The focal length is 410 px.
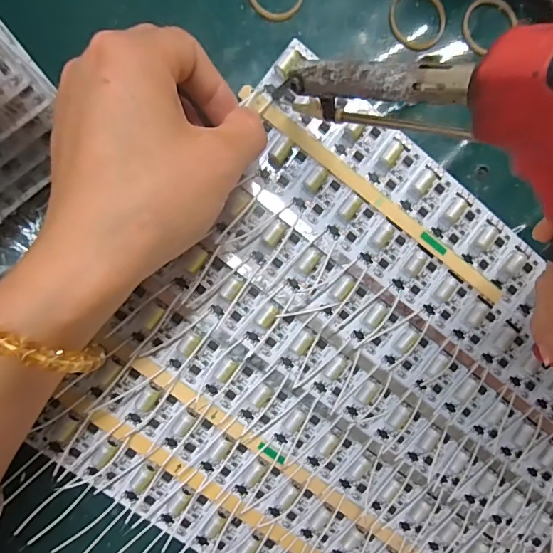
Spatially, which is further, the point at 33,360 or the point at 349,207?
the point at 349,207

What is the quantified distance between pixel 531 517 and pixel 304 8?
306 millimetres

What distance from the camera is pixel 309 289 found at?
217mm

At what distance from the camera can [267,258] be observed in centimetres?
21.8

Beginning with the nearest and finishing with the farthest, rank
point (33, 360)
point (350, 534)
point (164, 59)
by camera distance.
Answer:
point (33, 360)
point (164, 59)
point (350, 534)

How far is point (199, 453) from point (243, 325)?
0.238ft

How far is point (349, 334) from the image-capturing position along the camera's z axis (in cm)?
21.5

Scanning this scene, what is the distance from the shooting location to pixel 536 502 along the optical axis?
0.679 feet

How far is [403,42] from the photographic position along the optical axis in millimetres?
235

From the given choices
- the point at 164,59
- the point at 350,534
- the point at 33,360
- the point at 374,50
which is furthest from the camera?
the point at 374,50

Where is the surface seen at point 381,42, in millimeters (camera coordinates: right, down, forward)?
(57, -119, 235)

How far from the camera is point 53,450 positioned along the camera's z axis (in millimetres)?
207

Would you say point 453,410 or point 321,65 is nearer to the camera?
point 321,65

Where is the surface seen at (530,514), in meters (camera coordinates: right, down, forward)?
(0.150, 0.140, 0.206)

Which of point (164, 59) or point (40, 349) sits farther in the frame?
point (164, 59)

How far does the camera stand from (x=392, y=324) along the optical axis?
0.708 ft

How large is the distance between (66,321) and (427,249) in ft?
0.57

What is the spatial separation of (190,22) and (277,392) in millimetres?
187

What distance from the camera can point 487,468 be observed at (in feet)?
0.69

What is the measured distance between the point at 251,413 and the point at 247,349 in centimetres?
3.5

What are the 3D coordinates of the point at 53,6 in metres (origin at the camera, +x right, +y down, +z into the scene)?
(-0.100, -0.119, 0.222)

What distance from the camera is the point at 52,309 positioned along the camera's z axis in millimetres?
143

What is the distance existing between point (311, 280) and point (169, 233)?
8.6cm
